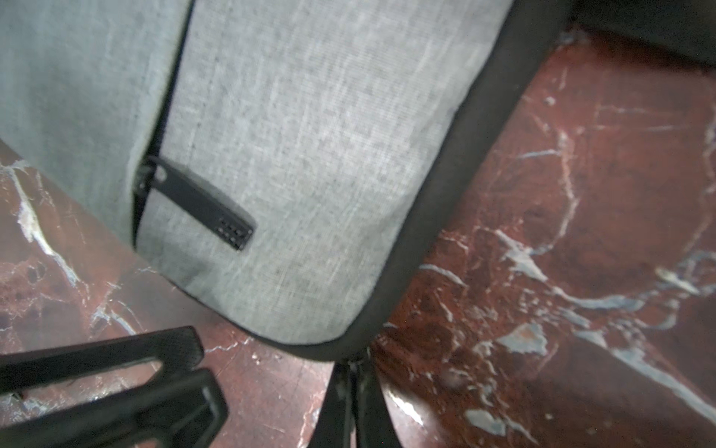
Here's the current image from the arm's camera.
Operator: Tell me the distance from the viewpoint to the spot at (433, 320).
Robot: 9.1 cm
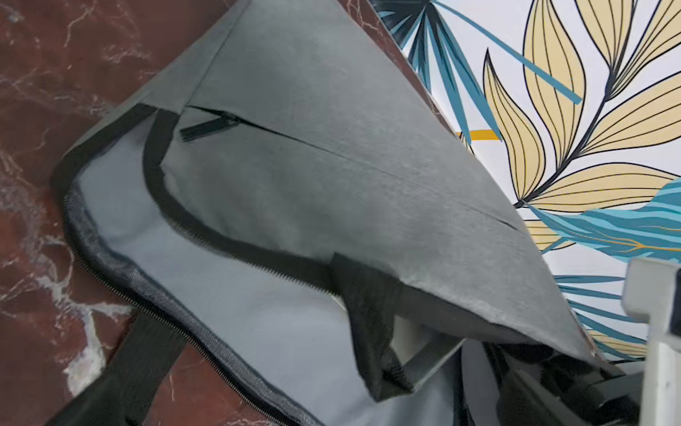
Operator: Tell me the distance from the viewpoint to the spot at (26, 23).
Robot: 21.9 cm
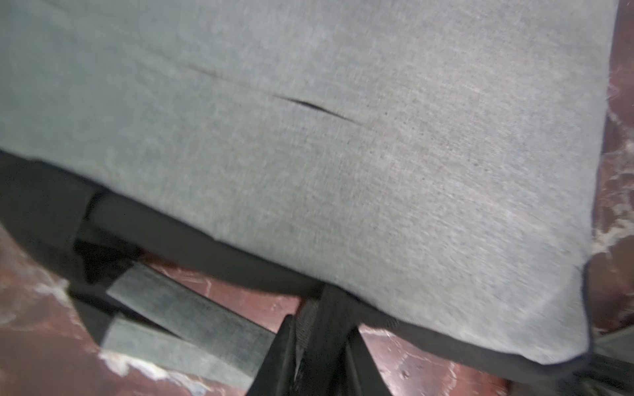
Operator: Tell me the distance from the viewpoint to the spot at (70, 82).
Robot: 9.6 cm
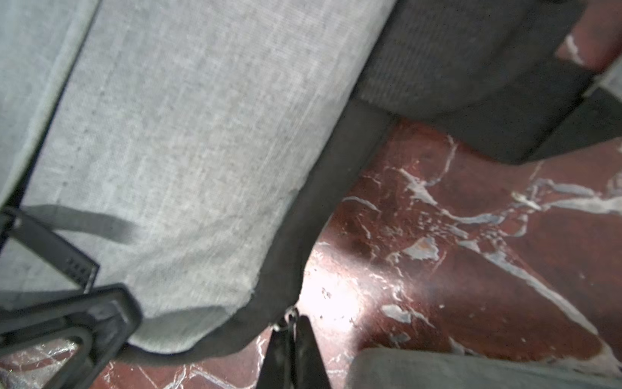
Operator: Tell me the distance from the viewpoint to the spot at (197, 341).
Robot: 9.1 cm
